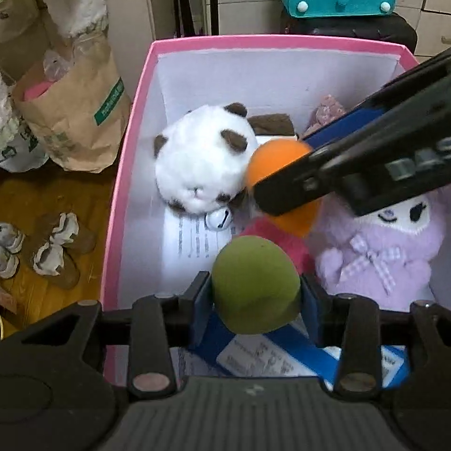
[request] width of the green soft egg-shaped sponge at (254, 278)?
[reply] That'd be about 3.4 cm.
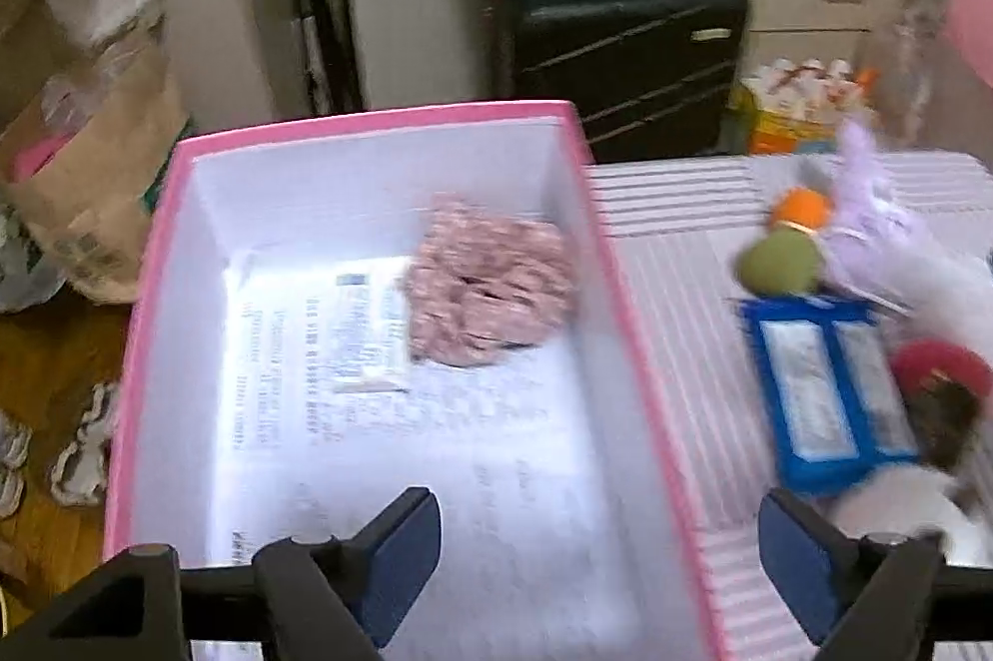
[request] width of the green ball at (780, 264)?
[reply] That'd be about 5.0 cm.
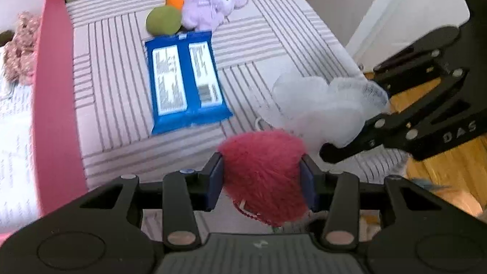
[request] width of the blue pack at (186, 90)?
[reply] That'd be about 7.2 cm.
